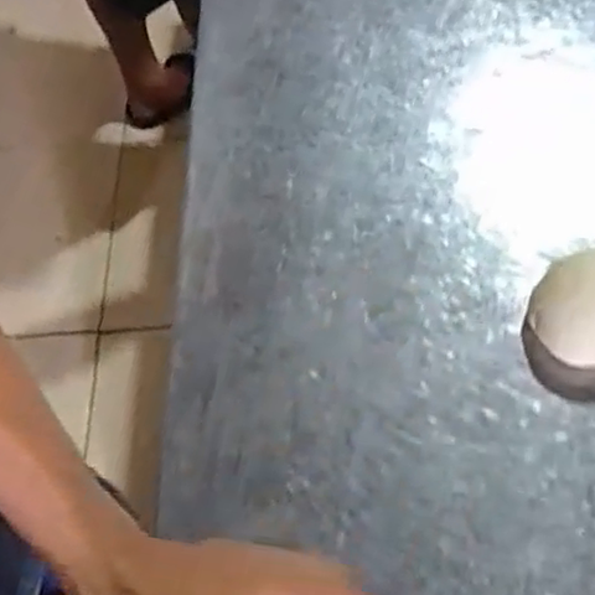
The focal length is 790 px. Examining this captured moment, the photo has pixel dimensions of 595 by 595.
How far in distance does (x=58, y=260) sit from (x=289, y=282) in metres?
1.017

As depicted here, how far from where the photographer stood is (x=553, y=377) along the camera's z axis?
0.514 m

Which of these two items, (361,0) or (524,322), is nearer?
(524,322)

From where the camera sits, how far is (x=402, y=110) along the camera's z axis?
60.9 cm

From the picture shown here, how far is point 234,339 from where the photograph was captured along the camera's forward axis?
0.571 m

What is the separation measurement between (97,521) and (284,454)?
155 mm

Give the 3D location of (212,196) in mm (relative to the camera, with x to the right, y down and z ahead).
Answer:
(-64, -78, 614)

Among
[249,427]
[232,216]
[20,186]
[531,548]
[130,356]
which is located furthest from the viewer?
[20,186]

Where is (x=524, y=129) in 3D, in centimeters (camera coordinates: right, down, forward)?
(17.7, -13.0, 59.3)

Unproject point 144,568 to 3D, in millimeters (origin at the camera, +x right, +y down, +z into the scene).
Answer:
(-71, 127, 410)

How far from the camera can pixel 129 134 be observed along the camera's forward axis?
155.2 centimetres

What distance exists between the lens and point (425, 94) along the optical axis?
0.613 metres

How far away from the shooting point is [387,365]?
546 millimetres

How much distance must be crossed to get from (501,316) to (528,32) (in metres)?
0.247

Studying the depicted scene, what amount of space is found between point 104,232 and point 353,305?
40.36 inches

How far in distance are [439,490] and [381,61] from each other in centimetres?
33.2

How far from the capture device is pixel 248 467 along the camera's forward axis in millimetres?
539

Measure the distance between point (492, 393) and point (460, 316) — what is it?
5.7cm

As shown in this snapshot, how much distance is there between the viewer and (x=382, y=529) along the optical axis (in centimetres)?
51.2

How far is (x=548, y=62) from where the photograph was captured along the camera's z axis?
61.2cm

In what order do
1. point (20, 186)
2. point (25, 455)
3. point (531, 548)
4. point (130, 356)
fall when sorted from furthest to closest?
point (20, 186) > point (130, 356) > point (531, 548) > point (25, 455)

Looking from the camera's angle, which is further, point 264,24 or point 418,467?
point 264,24

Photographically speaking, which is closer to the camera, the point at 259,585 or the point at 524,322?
the point at 259,585
